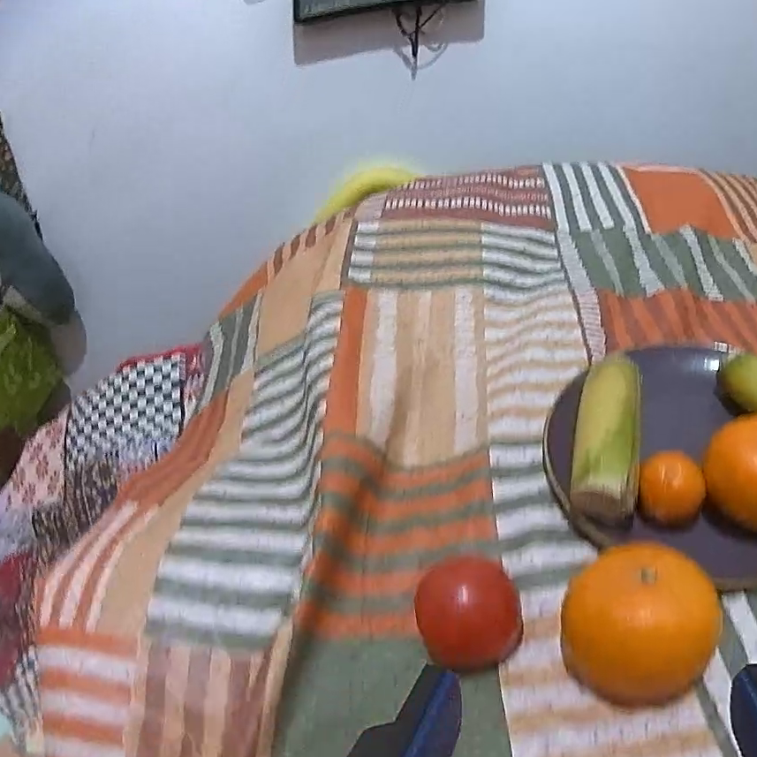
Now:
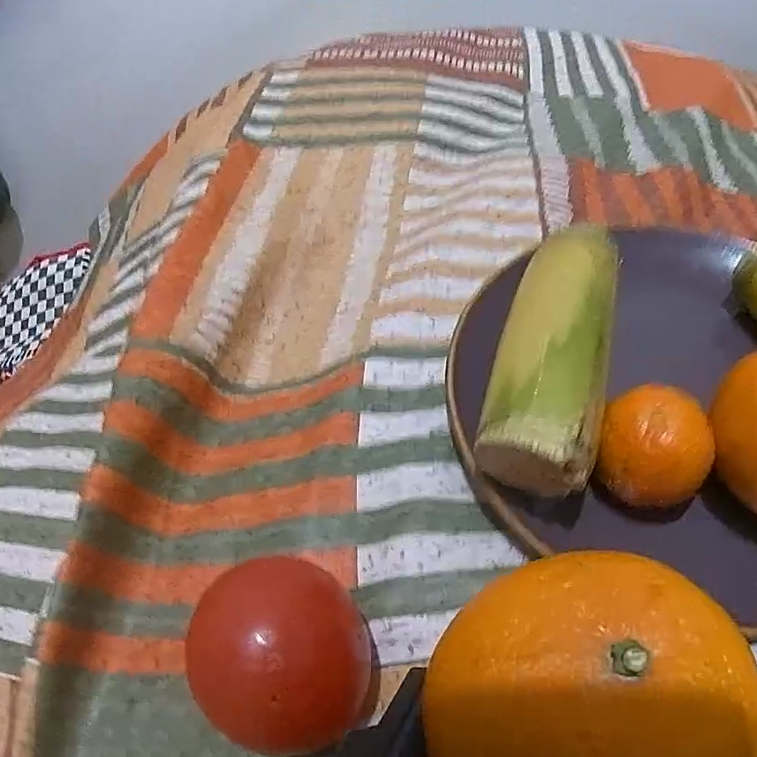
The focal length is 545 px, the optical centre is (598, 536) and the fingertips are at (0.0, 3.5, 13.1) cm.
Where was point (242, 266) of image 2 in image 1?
[388, 385]
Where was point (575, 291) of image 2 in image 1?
[616, 403]
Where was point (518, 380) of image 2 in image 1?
[589, 457]
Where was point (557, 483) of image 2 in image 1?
[617, 511]
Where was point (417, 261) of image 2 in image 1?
[507, 381]
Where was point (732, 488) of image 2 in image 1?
[719, 507]
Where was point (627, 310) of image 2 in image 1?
[648, 406]
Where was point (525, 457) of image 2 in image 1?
[598, 497]
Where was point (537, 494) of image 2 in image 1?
[606, 518]
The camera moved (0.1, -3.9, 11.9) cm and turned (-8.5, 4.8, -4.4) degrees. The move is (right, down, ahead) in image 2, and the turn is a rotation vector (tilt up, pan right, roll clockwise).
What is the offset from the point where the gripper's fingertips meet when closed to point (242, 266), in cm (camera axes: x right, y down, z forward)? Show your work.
In image 1: (388, 385)
Lens distortion: too large to triangulate
Estimated depth ≈ 17.6 cm
Right of the camera ≈ -15.4 cm
Down from the camera ≈ -11.7 cm
Offset = (right, down, depth) - fingertips = (-15.4, -11.7, 17.6) - (0.0, 3.5, 13.1) = (-15.4, -15.2, 4.5) cm
Between the fingers? no
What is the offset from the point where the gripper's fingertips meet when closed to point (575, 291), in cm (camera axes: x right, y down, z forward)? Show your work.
In image 1: (616, 403)
Lens distortion: too large to triangulate
Estimated depth ≈ 16.2 cm
Right of the camera ≈ -0.7 cm
Down from the camera ≈ -7.8 cm
Offset = (right, down, depth) - fingertips = (-0.7, -7.8, 16.2) - (0.0, 3.5, 13.1) = (-0.7, -11.3, 3.1) cm
Between the fingers? no
